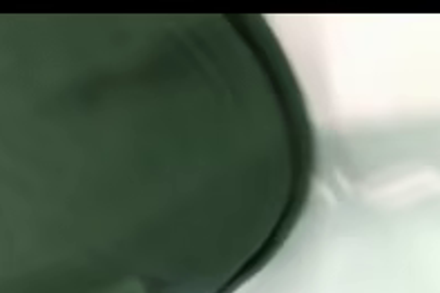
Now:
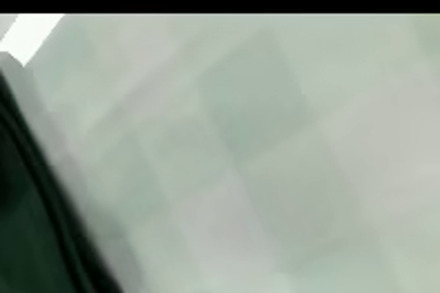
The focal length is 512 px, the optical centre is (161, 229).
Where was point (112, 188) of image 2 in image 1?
out of view
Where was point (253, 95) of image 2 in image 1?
out of view
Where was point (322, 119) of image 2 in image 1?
out of view
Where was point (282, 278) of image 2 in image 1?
out of view
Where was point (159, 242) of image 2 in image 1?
out of view
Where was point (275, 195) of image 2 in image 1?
out of view
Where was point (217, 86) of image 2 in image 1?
out of view
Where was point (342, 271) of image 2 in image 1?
out of view
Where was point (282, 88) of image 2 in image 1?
out of view
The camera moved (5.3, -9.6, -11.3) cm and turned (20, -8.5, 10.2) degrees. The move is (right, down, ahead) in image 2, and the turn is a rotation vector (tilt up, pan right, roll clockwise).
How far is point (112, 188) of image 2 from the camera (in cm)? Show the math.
Match in image 1: out of view, so can't triangulate
Depth by eye ~ 26.6 cm
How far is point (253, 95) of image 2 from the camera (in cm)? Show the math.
Match in image 1: out of view, so can't triangulate
Depth by eye ~ 20.2 cm
